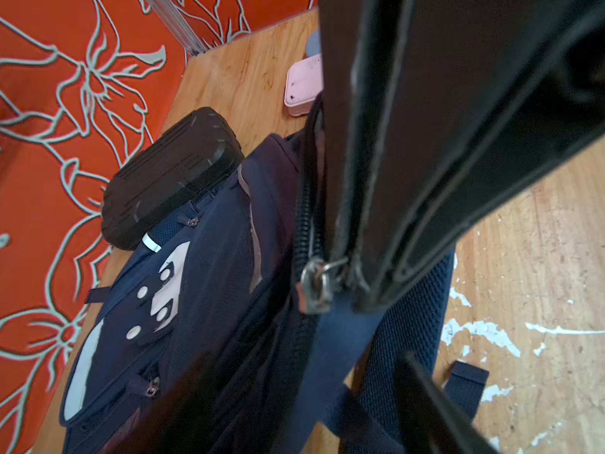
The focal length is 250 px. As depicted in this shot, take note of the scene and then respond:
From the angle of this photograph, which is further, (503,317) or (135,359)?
(135,359)

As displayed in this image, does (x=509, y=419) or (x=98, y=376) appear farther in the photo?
(x=98, y=376)

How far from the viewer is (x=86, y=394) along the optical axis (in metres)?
0.280

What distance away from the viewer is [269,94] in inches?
18.37

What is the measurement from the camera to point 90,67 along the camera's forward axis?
49.0cm

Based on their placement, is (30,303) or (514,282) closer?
(514,282)

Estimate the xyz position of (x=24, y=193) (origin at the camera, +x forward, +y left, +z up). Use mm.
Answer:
(409, 450, 51)

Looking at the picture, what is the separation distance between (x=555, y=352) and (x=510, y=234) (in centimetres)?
9.4

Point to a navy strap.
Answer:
[339,338]

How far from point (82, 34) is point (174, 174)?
37.1cm

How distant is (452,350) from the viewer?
0.231 metres

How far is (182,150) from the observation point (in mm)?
393

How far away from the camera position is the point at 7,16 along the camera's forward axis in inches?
15.34

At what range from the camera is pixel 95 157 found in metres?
0.497

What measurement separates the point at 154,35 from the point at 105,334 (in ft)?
2.126

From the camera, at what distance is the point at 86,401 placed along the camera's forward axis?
27.6 centimetres

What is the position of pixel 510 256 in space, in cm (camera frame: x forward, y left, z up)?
(23.6, -19.3, -2.5)

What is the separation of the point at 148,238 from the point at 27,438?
1.182ft
